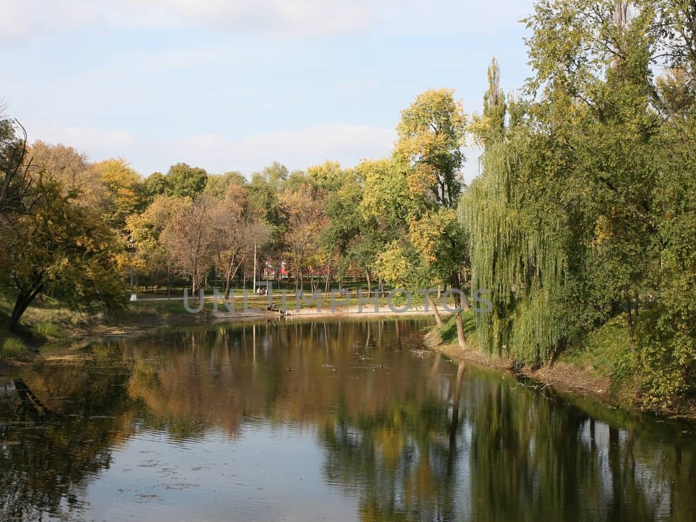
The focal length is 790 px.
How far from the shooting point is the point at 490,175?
31.1m

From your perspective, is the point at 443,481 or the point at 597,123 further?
the point at 597,123

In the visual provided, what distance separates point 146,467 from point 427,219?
2378cm

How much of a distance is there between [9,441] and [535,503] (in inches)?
482

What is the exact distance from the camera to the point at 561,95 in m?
22.8

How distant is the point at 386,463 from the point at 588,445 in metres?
5.29

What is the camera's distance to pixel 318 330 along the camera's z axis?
5157cm

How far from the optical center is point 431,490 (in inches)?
631

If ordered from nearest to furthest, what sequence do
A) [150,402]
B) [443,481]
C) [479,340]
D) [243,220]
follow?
[443,481], [150,402], [479,340], [243,220]

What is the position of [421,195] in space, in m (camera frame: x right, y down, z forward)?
(3.65, -3.25, 39.97)

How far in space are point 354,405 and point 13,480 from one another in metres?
11.5

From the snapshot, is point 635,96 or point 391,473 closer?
point 391,473

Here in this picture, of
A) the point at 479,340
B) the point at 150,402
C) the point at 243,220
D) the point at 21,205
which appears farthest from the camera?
the point at 243,220

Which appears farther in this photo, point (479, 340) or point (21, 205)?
point (479, 340)

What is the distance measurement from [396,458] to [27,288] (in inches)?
941

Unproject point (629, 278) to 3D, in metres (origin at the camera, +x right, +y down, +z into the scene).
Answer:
(7.62, 0.49, 21.67)

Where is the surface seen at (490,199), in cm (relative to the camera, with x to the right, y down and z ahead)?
(545, -234, 3068)

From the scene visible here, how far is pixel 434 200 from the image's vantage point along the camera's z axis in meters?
41.7

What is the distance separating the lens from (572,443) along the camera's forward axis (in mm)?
20148

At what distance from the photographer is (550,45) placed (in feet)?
74.6

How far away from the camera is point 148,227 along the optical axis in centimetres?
7088

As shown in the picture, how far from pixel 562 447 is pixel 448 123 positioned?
76.2ft

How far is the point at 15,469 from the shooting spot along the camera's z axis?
16410mm
